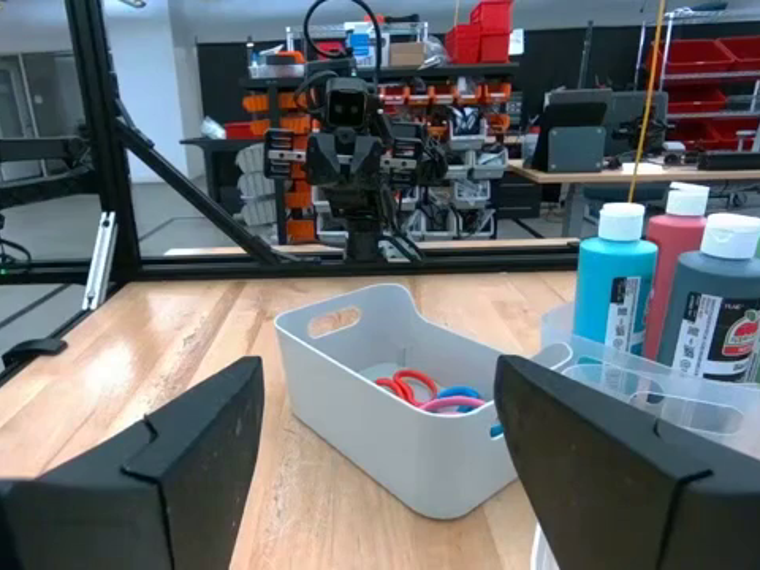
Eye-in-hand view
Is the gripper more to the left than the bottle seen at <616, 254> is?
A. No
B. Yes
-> B
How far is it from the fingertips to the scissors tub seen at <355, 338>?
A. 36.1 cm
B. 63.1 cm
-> A
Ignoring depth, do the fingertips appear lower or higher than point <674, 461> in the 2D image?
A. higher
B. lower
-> A
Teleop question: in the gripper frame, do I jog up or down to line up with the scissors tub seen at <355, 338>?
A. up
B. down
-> B
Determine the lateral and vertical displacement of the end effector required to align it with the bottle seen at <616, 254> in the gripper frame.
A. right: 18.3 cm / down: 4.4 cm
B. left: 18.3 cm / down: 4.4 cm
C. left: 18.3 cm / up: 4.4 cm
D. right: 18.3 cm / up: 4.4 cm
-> A
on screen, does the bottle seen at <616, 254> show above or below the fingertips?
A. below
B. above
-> B
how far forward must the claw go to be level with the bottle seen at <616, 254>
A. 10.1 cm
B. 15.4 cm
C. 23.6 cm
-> C
